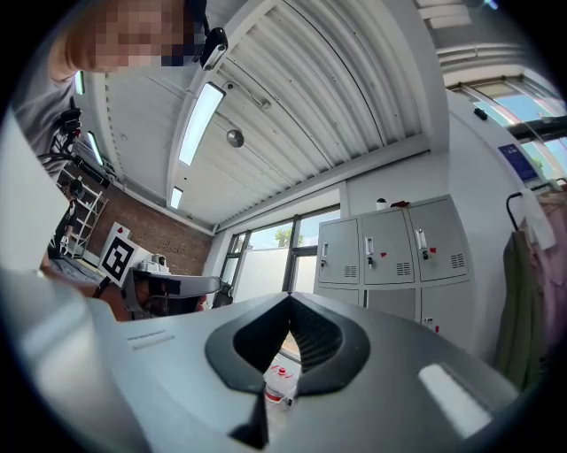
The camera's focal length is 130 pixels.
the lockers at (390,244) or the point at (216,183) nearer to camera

The lockers at (390,244) is nearer the lens.

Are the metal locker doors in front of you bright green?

No, the locker doors are grey.

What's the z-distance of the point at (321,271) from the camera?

Estimated at 85.3 centimeters.

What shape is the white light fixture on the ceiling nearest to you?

It is a long, thin rectangle.

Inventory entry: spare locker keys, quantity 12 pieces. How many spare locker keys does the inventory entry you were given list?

The entry lists 12 pieces.

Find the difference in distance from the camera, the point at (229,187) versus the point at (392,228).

Estimated 196.1 centimeters.

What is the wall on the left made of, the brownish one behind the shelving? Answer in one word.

Brick

